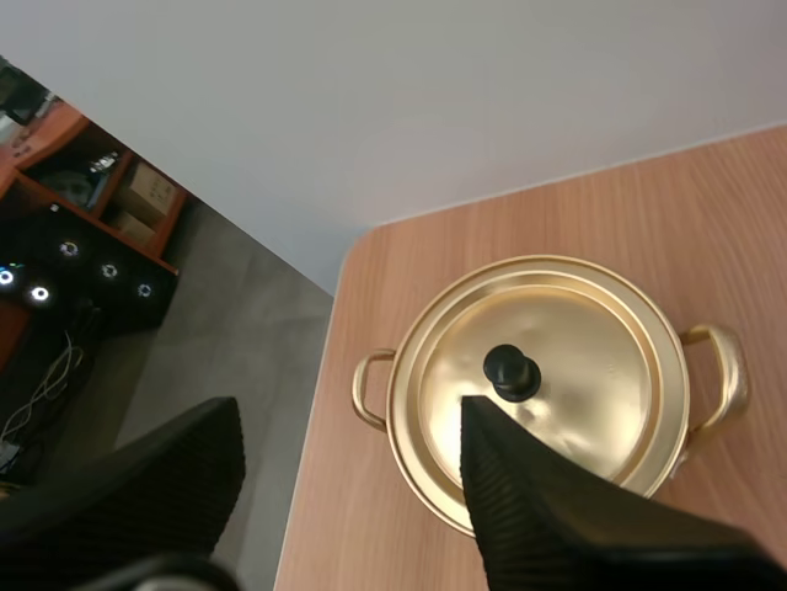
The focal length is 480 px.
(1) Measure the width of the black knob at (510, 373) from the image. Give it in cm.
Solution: My estimate is 3.4 centimetres.
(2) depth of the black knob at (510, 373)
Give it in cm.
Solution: About 24.7 centimetres from the camera.
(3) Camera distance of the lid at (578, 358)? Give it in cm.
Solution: 25.8 centimetres.
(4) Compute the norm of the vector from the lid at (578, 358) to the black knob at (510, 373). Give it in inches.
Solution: It comes to 1.6 inches.
